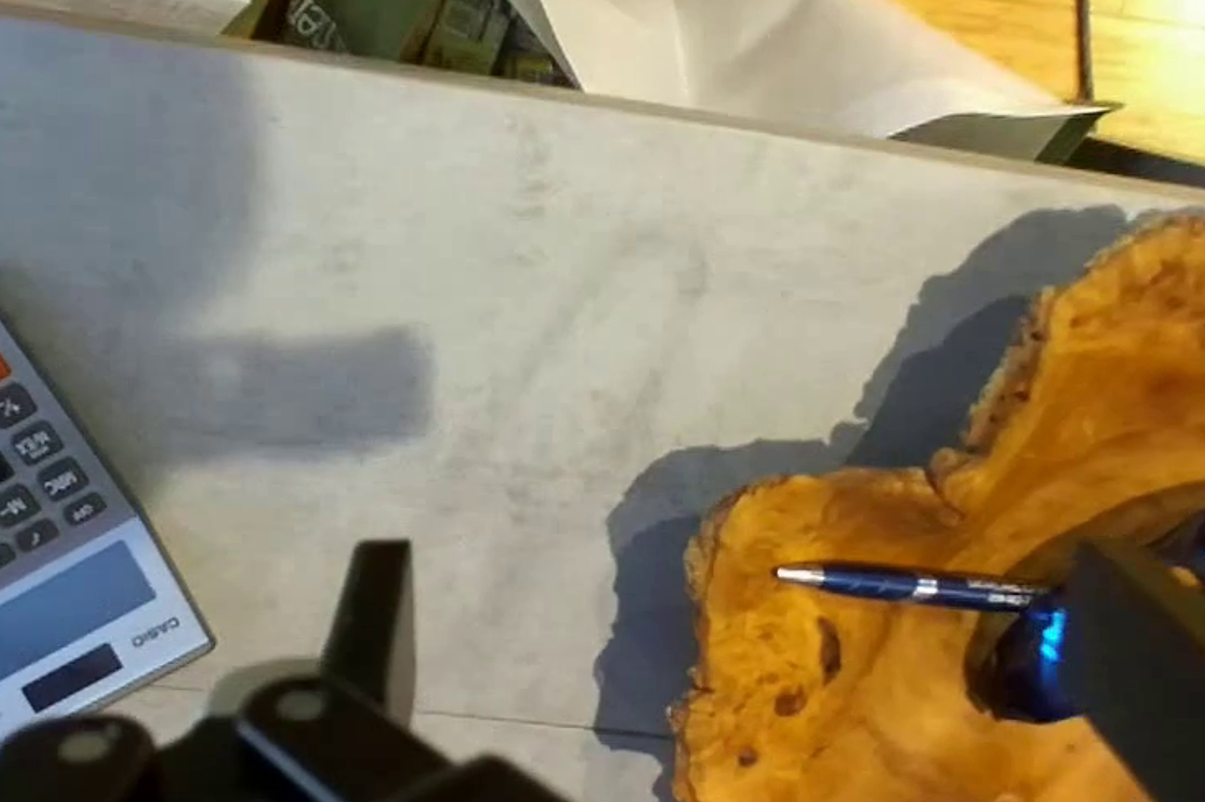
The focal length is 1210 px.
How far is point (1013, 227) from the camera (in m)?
0.384
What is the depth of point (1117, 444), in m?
0.401
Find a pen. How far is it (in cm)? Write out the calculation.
Pixel: (888, 584)
Opposite edges: (776, 572), (1034, 598)
Apparent span = sqrt((1034 - 776)^2 + (598 - 572)^2) = 259 px
Actual span: about 9.0 cm
Depth = focal length * actual span / apparent span = 1210 * 9.0 / 259 = 42.0 cm
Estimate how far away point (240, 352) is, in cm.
38.6
